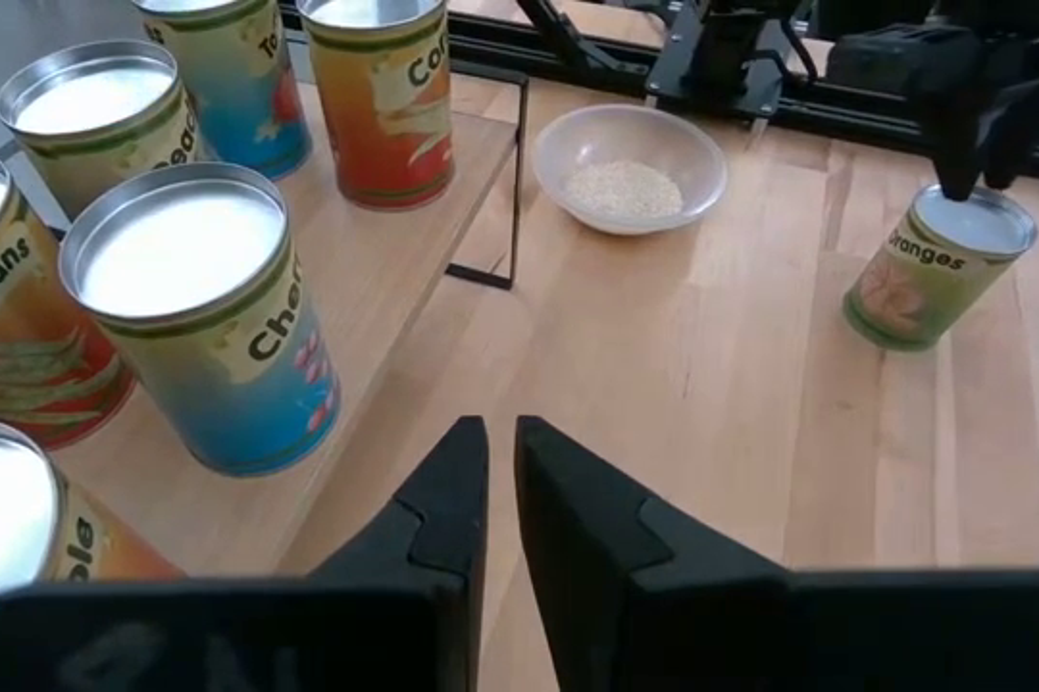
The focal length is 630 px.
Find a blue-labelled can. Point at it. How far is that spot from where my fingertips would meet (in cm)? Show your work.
Where the fingertips would meet: at (507, 451), depth ≈ 10.9 cm
Blue-labelled can: at (181, 270), depth ≈ 18.2 cm
Ahead = object depth - fingertip depth = 18.2 - 10.9 = 7.3 cm
Right of the fingertips ≈ -8.8 cm
Down from the fingertips ≈ -4.0 cm
Distance = √(ahead² + right² + down²) = √(7.3² + (-8.8)² + (-4.0)²) = 12.1 cm
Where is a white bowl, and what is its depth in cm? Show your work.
Location: (599, 133)
Edges: (535, 169), (726, 169)
Apparent span = 726 - 535 = 191 px
True span ≈ 15.6 cm
Depth = focal length × true span / apparent span = 630 × 15.6 / 191 = 51.5 cm
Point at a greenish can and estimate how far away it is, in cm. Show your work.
Location: (959, 241)
Edges: (897, 227), (973, 301)
Apparent span = √((973 - 897)² + (301 - 227)²) = 106 px
True span ≈ 6.6 cm
Depth = focal length × true span / apparent span = 630 × 6.6 / 106 = 39.2 cm
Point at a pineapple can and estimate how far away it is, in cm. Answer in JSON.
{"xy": [378, 41], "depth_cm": 26.4}
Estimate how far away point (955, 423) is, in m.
0.409
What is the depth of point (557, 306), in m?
0.481
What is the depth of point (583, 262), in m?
0.509
